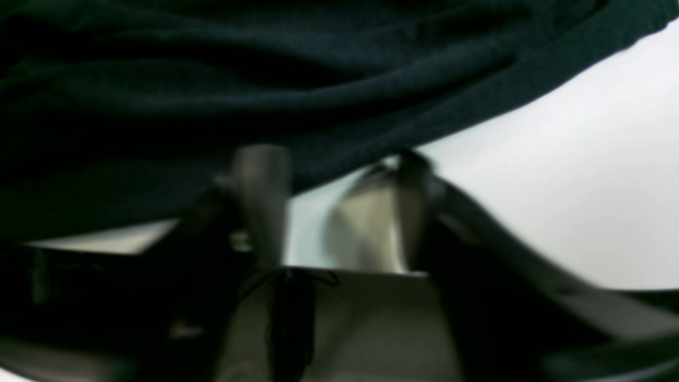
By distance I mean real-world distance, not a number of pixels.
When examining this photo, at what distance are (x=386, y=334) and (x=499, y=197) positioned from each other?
7.8cm

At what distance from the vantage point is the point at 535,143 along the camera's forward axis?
12.4cm

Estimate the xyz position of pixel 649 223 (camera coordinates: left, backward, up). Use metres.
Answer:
(-0.130, -0.120, -0.014)

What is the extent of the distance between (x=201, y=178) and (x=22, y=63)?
100 mm

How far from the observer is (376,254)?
0.419 feet

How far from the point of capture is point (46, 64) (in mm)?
130

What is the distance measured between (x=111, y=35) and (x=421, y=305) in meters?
0.181

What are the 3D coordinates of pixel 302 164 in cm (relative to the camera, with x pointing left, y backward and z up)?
(1.6, -12.6, 1.2)

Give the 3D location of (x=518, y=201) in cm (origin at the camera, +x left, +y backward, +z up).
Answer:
(-7.6, -12.4, -0.4)

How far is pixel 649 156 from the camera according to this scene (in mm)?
121

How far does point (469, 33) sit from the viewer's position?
121 mm

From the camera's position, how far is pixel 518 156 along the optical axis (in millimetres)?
124

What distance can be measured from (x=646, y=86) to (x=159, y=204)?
21.8 cm

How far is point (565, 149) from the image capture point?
12.3cm

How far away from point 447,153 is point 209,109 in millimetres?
104

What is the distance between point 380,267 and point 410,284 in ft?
0.051

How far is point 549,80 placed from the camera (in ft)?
0.392

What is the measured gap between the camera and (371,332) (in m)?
0.129
